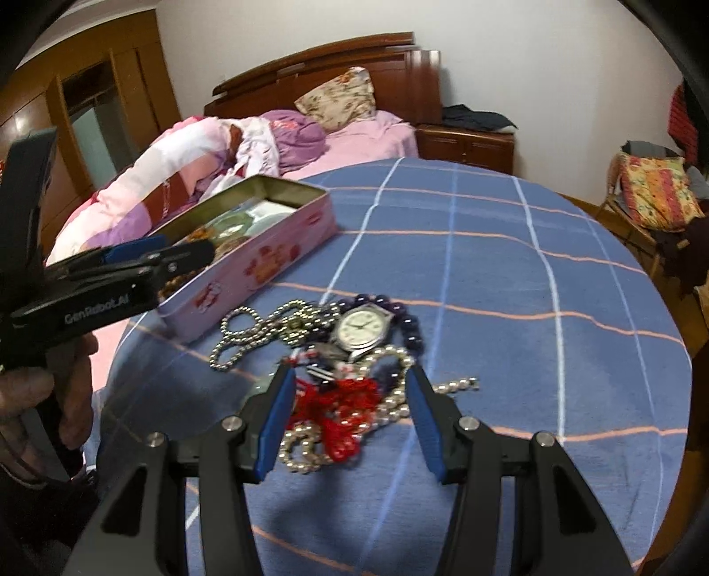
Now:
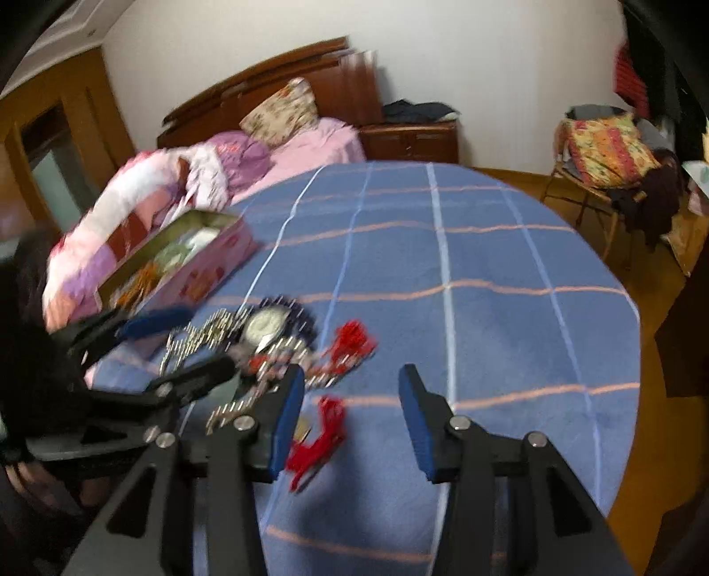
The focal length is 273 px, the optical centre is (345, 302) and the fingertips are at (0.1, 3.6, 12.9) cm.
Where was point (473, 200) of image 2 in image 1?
[564, 225]
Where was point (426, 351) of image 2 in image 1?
[539, 379]
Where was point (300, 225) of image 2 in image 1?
[387, 216]
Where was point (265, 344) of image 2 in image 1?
[363, 349]
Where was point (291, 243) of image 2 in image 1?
[379, 234]
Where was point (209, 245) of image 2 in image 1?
[288, 218]
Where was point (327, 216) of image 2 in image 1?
[418, 211]
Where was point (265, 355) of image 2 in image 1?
[362, 361]
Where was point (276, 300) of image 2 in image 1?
[376, 299]
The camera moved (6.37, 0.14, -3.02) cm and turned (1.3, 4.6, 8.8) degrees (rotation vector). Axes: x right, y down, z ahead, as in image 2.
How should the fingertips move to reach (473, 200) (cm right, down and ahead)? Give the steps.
Match in image 1: (564, 225)
Lens distortion: too large to triangulate
Depth ~ 27.8 cm
Right of the camera ~ 15.1 cm
Down from the camera ~ -12.0 cm
Offset = (right, down, depth) - fingertips = (15.1, -12.0, 27.8) - (0.1, 3.6, 12.9) = (15.0, -15.6, 14.9) cm
Would the fingertips close on that exact spot? no
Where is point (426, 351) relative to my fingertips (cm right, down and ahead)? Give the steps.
Match in image 1: (539, 379)
Lens distortion: too large to triangulate
Depth ~ 17.2 cm
Right of the camera ~ 5.4 cm
Down from the camera ~ 3.2 cm
Offset = (right, down, depth) - fingertips = (5.4, 3.2, 17.2) - (0.1, 3.6, 12.9) = (5.3, -0.4, 4.3) cm
Would the fingertips close on that exact spot? no
